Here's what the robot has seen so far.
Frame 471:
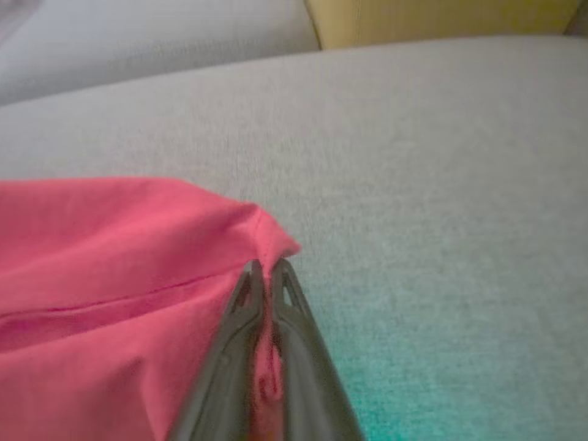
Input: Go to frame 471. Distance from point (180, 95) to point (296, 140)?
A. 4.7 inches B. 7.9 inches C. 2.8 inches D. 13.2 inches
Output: A. 4.7 inches
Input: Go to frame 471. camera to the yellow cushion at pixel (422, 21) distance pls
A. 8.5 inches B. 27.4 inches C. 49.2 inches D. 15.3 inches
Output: D. 15.3 inches
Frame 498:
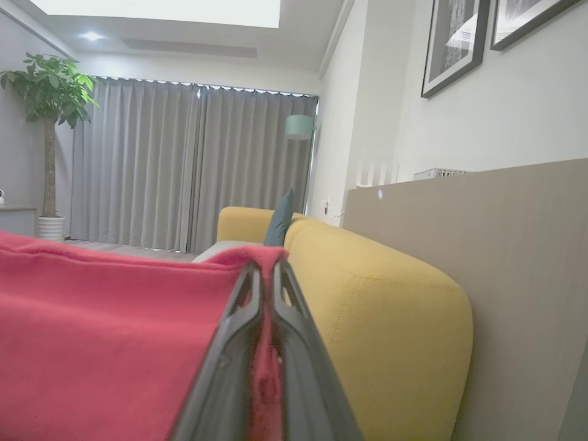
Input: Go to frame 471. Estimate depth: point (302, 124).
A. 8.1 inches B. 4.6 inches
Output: A. 8.1 inches
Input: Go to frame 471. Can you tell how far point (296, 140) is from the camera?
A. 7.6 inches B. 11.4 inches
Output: A. 7.6 inches
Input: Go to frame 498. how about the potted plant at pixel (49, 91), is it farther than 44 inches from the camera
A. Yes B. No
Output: A. Yes
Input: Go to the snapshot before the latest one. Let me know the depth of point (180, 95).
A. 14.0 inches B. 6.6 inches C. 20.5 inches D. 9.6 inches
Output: D. 9.6 inches
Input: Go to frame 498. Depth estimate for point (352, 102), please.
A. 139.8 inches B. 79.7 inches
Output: B. 79.7 inches
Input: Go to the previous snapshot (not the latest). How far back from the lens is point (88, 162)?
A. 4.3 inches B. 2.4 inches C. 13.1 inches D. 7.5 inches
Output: D. 7.5 inches
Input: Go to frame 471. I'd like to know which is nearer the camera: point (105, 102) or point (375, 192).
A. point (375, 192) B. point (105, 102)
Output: A. point (375, 192)
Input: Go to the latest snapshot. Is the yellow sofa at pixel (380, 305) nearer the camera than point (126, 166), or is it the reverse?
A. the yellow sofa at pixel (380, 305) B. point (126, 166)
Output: A. the yellow sofa at pixel (380, 305)
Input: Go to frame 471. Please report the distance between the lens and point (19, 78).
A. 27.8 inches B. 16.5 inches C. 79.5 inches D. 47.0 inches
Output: B. 16.5 inches
